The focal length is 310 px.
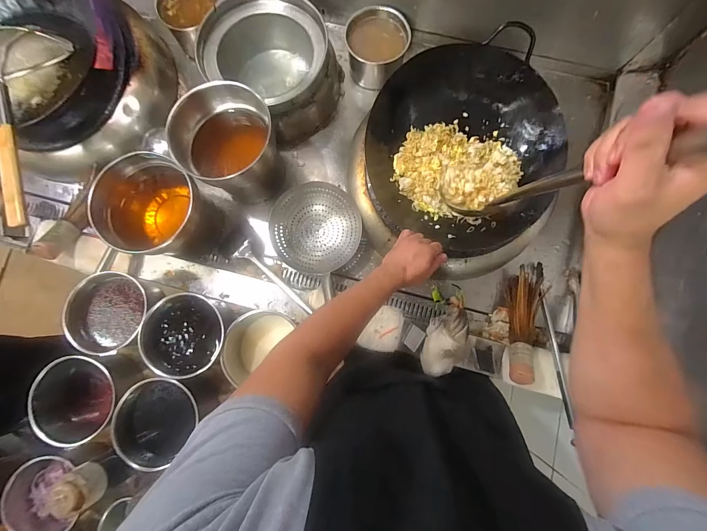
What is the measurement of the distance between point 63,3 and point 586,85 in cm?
145.2

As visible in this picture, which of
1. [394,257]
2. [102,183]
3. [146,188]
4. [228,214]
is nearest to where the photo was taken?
[394,257]

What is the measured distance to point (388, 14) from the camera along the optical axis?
0.84 meters

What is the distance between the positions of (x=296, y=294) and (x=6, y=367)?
116.2cm

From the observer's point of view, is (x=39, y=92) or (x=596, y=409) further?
(x=39, y=92)

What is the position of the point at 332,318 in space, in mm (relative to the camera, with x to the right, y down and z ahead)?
(-31, 79, 468)

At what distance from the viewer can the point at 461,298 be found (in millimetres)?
852

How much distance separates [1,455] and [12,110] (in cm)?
120.1

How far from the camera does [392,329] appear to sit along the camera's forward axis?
0.77 meters

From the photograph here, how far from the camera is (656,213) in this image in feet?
0.78

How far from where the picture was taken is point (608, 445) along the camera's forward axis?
0.32m

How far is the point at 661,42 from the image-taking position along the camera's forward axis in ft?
2.55

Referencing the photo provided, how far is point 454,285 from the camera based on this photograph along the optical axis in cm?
85.8

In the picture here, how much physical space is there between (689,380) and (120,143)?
1528 millimetres

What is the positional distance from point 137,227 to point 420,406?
0.78 m

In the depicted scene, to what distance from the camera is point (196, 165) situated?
0.82 metres

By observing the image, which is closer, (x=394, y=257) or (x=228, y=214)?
(x=394, y=257)

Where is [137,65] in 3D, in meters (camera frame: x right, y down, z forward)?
(-0.581, -0.538, 0.845)

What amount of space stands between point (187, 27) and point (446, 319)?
1.07 metres

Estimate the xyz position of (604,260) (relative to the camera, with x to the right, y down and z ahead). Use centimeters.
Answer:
(23.0, -0.5, 28.9)

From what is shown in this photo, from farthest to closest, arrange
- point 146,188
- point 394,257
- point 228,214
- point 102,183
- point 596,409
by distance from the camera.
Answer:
point 228,214 > point 146,188 > point 102,183 > point 394,257 > point 596,409

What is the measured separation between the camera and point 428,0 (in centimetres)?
87.7

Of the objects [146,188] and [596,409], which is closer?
[596,409]
